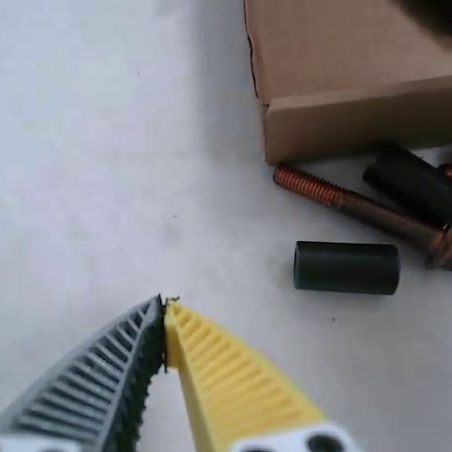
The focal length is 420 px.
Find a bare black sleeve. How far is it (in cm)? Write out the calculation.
Position in the image: (347, 267)
Edges: (345, 292), (348, 243)
Size in the image = √((348 - 345)² + (292 - 243)²) = 49 px
Real size ≈ 1.8 cm
Distance from the camera = focal length × real size / size in the image = 420 × 1.8 / 49 = 15.4 cm
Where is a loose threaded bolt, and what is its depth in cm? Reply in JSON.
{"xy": [356, 208], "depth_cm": 16.5}
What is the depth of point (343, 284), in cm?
15.3
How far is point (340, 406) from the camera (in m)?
0.146
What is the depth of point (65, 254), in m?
0.191
